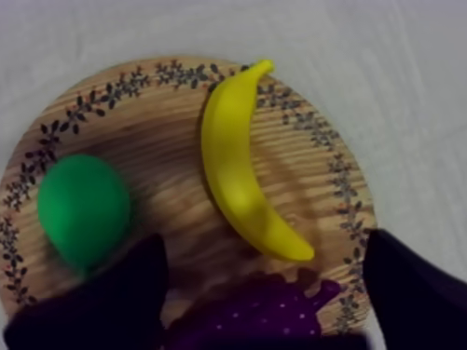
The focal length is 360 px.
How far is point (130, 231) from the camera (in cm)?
26.7
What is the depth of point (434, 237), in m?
0.32
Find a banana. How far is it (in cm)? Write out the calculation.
Position in the image: (232, 158)
Endpoints: (229, 77), (269, 254)
Size in the image = √((269 − 229)² + (254 − 77)²) = 181 px
True size ≈ 13.5 cm
Depth = focal length × true size / size in the image = 360 × 13.5 / 181 = 26.9 cm
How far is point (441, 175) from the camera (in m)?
0.33
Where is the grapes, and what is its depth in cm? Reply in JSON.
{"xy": [261, 319], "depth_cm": 23.9}
